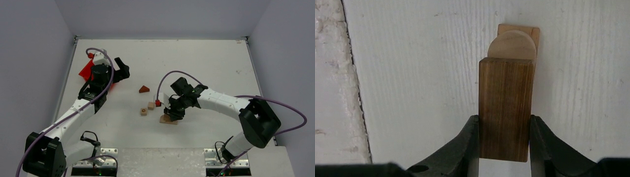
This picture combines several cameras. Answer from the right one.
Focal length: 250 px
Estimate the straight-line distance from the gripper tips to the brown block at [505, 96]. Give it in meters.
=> 0.020 m
